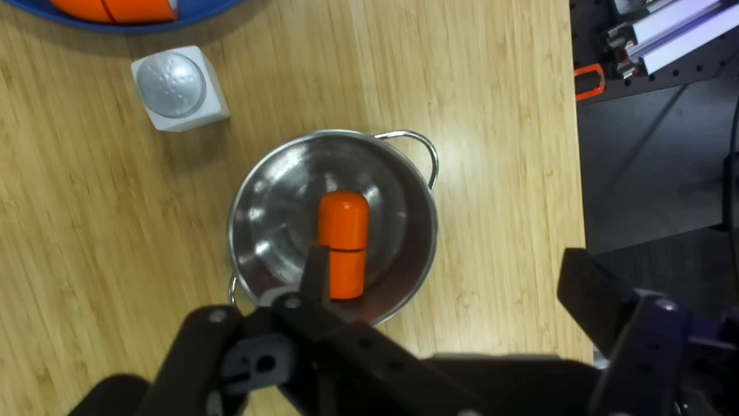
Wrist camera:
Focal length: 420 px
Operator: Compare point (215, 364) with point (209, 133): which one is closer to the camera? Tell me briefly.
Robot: Point (215, 364) is in front.
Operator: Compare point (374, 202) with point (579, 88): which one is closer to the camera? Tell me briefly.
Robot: Point (374, 202) is in front.
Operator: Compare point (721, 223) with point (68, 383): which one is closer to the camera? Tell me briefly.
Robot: Point (68, 383) is in front.
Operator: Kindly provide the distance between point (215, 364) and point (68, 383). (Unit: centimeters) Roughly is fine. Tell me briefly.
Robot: Somewhere around 28 cm.
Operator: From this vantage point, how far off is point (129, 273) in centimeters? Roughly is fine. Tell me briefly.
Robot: Maybe 28 cm.
